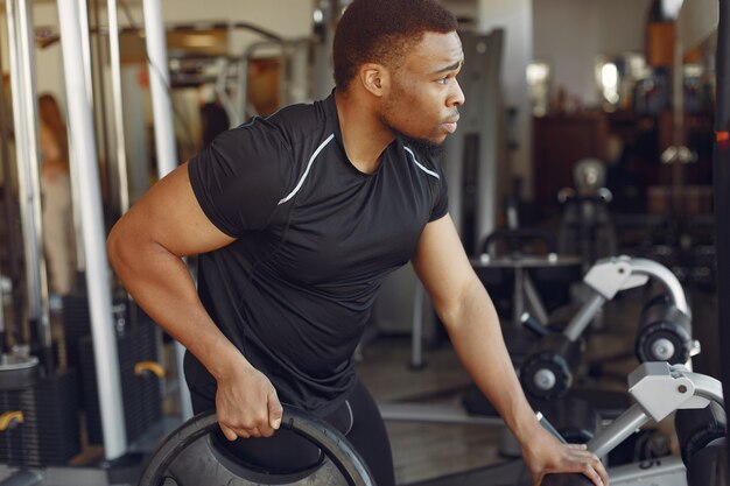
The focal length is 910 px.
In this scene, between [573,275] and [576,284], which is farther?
[576,284]

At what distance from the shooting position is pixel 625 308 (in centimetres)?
582

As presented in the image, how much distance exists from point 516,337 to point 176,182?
2.14 metres

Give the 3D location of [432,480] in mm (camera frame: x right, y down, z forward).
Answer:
(172, 612, 2346)

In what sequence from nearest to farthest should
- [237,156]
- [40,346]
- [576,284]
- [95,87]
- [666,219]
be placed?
[237,156] → [40,346] → [95,87] → [576,284] → [666,219]

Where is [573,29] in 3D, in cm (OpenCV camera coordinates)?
(270, -277, 1184)

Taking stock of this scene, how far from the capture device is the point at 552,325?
2621 millimetres

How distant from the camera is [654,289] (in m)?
2.45

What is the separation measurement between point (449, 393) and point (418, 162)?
260 centimetres

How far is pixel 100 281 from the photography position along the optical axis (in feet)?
7.98

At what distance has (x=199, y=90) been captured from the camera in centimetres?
956

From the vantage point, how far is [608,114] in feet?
34.5

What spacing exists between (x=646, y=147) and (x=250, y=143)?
30.9ft

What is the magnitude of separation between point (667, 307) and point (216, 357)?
137cm

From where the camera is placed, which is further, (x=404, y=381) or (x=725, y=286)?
(x=404, y=381)

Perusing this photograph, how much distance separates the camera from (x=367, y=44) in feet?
4.35

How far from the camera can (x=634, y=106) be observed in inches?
429

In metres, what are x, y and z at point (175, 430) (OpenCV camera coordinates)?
(-0.24, 0.24, 1.17)

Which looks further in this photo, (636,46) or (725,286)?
(636,46)

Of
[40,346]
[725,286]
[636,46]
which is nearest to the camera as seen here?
[725,286]

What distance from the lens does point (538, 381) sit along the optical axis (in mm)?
2256

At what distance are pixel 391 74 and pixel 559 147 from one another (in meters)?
9.35

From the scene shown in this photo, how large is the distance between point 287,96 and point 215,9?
4234 millimetres
